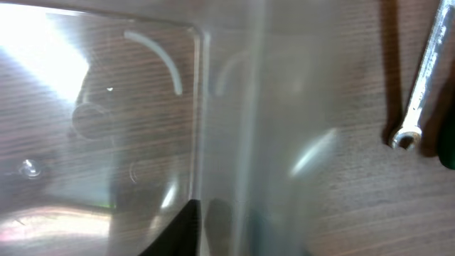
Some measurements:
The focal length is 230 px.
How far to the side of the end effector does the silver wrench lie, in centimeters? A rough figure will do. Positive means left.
-12
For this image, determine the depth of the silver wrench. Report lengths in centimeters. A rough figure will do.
15
